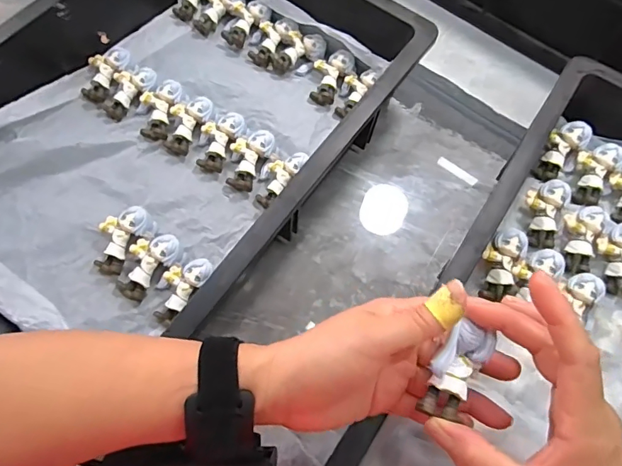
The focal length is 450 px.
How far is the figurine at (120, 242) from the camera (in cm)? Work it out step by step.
Opposite edges: (145, 209), (95, 265)
Actual size ~ 6.9 cm
Size in the image = sqrt((145 - 95)**2 + (265 - 209)**2) = 75 px
Depth = focal length * actual size / size in the image = 450 * 6.9 / 75 = 41.4 cm
